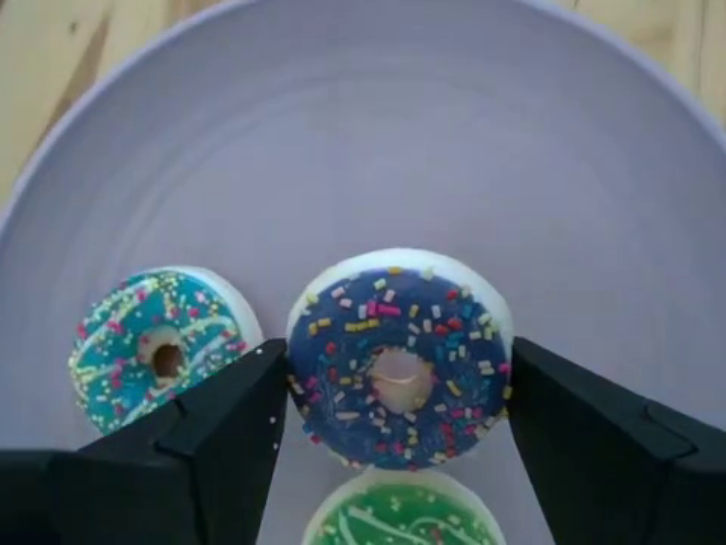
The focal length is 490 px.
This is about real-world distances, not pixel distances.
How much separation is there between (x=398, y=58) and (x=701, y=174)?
6.9 cm

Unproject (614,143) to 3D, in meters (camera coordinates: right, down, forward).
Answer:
(0.055, -0.028, 0.107)

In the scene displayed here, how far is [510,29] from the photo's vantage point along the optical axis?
0.109 meters

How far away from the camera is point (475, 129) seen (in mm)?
110

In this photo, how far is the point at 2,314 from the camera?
103mm

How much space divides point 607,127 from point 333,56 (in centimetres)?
6.2

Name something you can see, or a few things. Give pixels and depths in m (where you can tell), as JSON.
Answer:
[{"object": "teal-iced mini donut", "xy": [156, 341]}, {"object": "lilac plate", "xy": [623, 197], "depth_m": 0.106}, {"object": "blue mini donut", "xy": [398, 359], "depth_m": 0.095}, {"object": "green mini donut", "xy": [398, 520], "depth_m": 0.090}]

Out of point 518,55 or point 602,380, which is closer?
point 602,380

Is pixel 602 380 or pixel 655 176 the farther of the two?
pixel 655 176

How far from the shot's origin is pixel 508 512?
0.336 ft

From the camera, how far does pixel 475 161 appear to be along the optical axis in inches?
4.33

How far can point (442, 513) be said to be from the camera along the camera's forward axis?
3.54 inches

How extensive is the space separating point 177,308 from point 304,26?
0.224 ft

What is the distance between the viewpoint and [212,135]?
0.362 ft

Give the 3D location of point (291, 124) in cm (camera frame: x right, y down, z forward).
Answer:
(-1.6, -3.3, 11.1)

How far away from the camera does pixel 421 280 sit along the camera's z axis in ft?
0.293

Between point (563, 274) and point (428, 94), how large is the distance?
50mm
